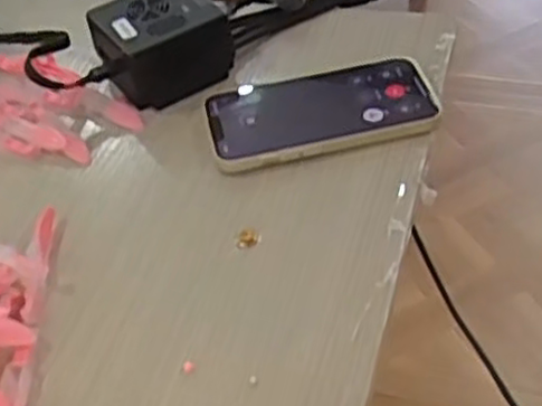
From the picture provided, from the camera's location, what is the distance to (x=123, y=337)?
0.419m

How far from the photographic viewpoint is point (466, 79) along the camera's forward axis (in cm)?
175.2

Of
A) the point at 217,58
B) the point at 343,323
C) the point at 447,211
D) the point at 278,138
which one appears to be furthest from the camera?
the point at 447,211

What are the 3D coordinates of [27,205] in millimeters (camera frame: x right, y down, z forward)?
(-148, 2, 494)

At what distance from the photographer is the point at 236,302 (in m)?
0.428

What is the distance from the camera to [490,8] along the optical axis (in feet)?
6.631

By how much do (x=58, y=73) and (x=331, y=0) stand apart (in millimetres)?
206

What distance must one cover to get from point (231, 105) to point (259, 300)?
145 mm

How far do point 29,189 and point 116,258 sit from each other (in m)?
0.085

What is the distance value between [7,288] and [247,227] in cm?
13.6

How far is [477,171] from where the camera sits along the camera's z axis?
5.117ft

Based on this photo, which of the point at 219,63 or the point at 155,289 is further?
the point at 219,63

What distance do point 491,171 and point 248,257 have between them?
119.5 centimetres

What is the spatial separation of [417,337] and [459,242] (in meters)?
0.224

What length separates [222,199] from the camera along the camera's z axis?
0.478 m

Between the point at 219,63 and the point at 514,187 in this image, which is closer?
the point at 219,63

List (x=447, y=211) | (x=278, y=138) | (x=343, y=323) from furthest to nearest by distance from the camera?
(x=447, y=211) > (x=278, y=138) > (x=343, y=323)

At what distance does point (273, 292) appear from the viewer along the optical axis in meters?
0.433

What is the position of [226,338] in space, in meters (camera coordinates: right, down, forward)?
(-0.023, 0.069, 0.410)

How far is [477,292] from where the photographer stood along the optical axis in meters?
1.366

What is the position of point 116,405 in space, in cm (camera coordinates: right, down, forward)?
(-7.5, 9.9, 39.0)

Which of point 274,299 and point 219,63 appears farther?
point 219,63

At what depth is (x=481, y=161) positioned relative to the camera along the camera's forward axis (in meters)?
1.576
